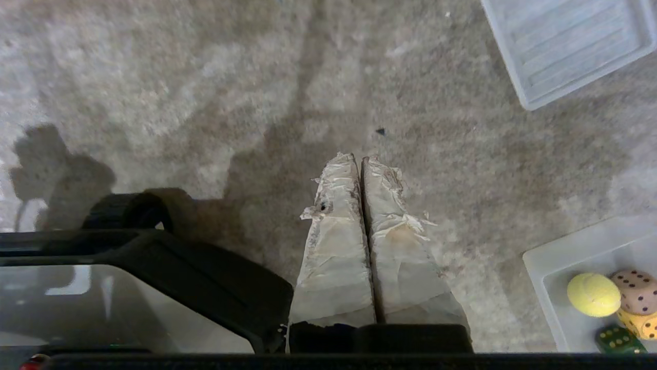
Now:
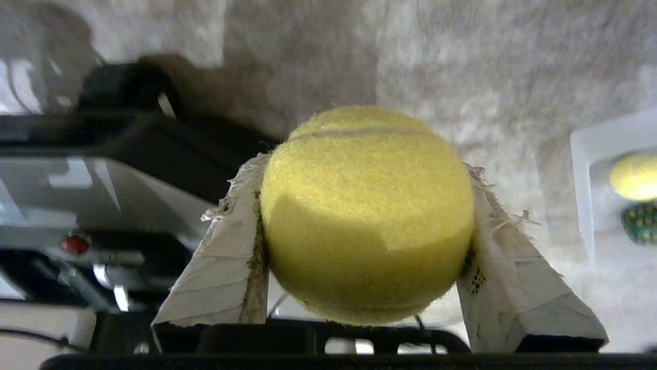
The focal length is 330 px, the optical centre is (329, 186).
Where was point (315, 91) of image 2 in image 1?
[297, 220]
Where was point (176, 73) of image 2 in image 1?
[174, 204]
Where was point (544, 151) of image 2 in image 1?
[504, 273]
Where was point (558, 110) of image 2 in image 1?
[506, 235]
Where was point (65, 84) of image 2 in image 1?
[67, 214]
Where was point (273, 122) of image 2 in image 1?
[257, 248]
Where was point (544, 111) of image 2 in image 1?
[495, 235]
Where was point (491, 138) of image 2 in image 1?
[456, 262]
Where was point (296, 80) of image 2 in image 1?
[281, 211]
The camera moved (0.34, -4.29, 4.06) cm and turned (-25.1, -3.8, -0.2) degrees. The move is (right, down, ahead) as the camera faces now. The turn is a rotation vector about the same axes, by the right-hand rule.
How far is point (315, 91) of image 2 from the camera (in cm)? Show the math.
In image 1: (297, 220)
Lens distortion: small
Corrected for the turn = (297, 220) rotated by (25.1, 3.8, 0.2) degrees = (318, 71)
Parallax in y = 71 - 91 = -20 px
Pixels from centre = 71 - 186 = -115 px
Depth = (focal length * move down - pixels from centre * move ahead) / parallax = (330 * (-4.29) - (-115) * 4.06) / (-20) = (-1415.7 - (-466.9)) / (-20) = -948.8 / (-20) = 47.4 cm
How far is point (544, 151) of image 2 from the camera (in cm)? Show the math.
In image 1: (504, 273)
Lens distortion: small
Corrected for the turn = (504, 273) rotated by (25.1, 3.8, 0.2) degrees = (530, 127)
Parallax in y = 127 - 151 = -24 px
Pixels from centre = 127 - 186 = -59 px
Depth = (focal length * move down - pixels from centre * move ahead) / parallax = (330 * (-4.29) - (-59) * 4.06) / (-24) = (-1415.7 - (-239.54)) / (-24) = -1176.16 / (-24) = 49.0 cm
